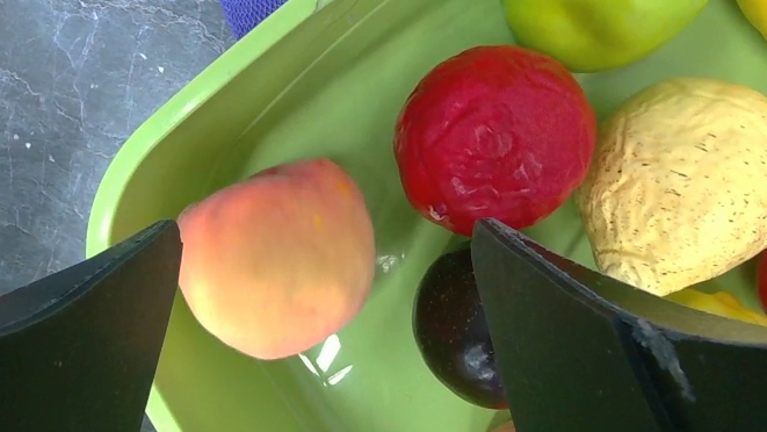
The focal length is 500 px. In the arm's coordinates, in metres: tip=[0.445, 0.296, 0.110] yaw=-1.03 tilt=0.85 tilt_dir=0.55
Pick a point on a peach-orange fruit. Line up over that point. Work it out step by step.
Peach-orange fruit: pixel (276, 257)
Going straight down, the gripper lands at: (328, 214)
Error right in the picture ≈ -0.018 m
Error up in the picture ≈ -0.013 m
Picture right, in the arm's axes = (cos(yaw), sin(yaw)) = (cos(-1.03), sin(-1.03)) = (0.515, -0.857)
Picture up, in the arm's axes = (-sin(yaw), cos(yaw)) = (0.857, 0.515)
Move = error right × picture right + error up × picture up = -0.018 × (0.515, -0.857) + (-0.013) × (0.857, 0.515) = (-0.020, 0.009) m
Target = tip + move = (0.445, 0.296) + (-0.020, 0.009) = (0.425, 0.305) m
Distance to move = √((-0.020)² + 0.009²) = 0.022 m
Already lined up (within 0.02 m)? 0.022 ≥ 0.02, so no
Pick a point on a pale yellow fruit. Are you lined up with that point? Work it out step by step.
Pale yellow fruit: pixel (695, 181)
Going straight down, the gripper lands at: (328, 214)
Error right in the picture ≈ 0.126 m
Error up in the picture ≈ 0.013 m
Picture right, in the arm's axes = (cos(yaw), sin(yaw)) = (cos(-1.03), sin(-1.03)) = (0.515, -0.857)
Picture up, in the arm's axes = (-sin(yaw), cos(yaw)) = (0.857, 0.515)
Move = error right × picture right + error up × picture up = 0.126 × (0.515, -0.857) + 0.013 × (0.857, 0.515) = (0.076, -0.101) m
Target = tip + move = (0.445, 0.296) + (0.076, -0.101) = (0.521, 0.195) m
Distance to move = √(0.076² + (-0.101)²) = 0.126 m
Lined up (within 0.02 m)? 0.126 ≥ 0.02, so no
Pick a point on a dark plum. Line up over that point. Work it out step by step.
Dark plum: pixel (450, 325)
Going straight down, the gripper lands at: (328, 214)
Error right in the picture ≈ 0.046 m
Error up in the picture ≈ -0.043 m
Picture right, in the arm's axes = (cos(yaw), sin(yaw)) = (cos(-1.03), sin(-1.03)) = (0.515, -0.857)
Picture up, in the arm's axes = (-sin(yaw), cos(yaw)) = (0.857, 0.515)
Move = error right × picture right + error up × picture up = 0.046 × (0.515, -0.857) + (-0.043) × (0.857, 0.515) = (-0.013, -0.062) m
Target = tip + move = (0.445, 0.296) + (-0.013, -0.062) = (0.432, 0.234) m
Distance to move = √((-0.013)² + (-0.062)²) = 0.063 m
Already lined up (within 0.02 m)? 0.063 ≥ 0.02, so no
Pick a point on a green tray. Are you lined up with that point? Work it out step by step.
Green tray: pixel (224, 112)
Going straight down, the gripper lands at: (328, 214)
Error right in the picture ≈ -0.038 m
Error up in the picture ≈ 0.038 m
Picture right, in the arm's axes = (cos(yaw), sin(yaw)) = (cos(-1.03), sin(-1.03)) = (0.515, -0.857)
Picture up, in the arm's axes = (-sin(yaw), cos(yaw)) = (0.857, 0.515)
Move = error right × picture right + error up × picture up = -0.038 × (0.515, -0.857) + 0.038 × (0.857, 0.515) = (0.013, 0.052) m
Target = tip + move = (0.445, 0.296) + (0.013, 0.052) = (0.458, 0.348) m
Distance to move = √(0.013² + 0.052²) = 0.054 m
Lined up (within 0.02 m)? 0.054 ≥ 0.02, so no
